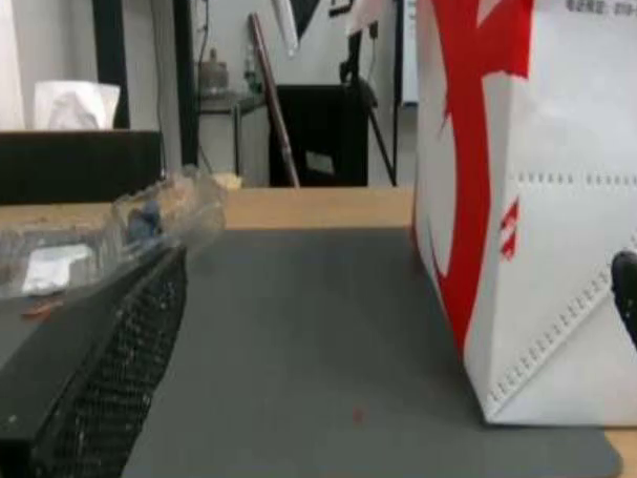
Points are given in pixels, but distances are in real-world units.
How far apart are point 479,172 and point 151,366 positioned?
0.650 feet

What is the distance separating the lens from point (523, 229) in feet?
0.765

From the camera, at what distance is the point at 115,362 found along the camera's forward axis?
0.305 feet

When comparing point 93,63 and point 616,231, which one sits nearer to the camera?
point 616,231

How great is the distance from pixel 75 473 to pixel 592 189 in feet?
0.744

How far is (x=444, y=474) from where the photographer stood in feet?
0.749

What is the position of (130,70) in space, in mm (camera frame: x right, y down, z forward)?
(-399, -269, 1118)

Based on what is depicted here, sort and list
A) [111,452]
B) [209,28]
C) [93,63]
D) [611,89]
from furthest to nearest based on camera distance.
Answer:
1. [209,28]
2. [93,63]
3. [611,89]
4. [111,452]

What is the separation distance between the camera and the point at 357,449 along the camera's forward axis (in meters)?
0.246

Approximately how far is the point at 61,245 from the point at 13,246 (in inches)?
2.00

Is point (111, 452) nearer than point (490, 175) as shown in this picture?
Yes

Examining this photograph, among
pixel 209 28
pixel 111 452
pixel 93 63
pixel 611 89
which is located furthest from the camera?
pixel 209 28

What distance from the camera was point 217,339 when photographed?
0.360 metres

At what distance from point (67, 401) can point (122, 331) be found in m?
0.017

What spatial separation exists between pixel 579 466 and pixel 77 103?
30.54 inches

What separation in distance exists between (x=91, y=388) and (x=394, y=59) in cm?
268.4

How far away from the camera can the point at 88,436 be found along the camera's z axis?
8.5cm

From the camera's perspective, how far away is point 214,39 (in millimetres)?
2716

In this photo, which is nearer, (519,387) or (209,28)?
(519,387)

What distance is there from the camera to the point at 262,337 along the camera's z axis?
1.176 ft

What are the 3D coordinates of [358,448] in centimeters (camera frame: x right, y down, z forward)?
(2.0, 7.7, 24.8)

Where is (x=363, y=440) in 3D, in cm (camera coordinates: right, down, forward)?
(2.3, 7.5, 25.3)

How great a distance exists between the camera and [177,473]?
237 mm
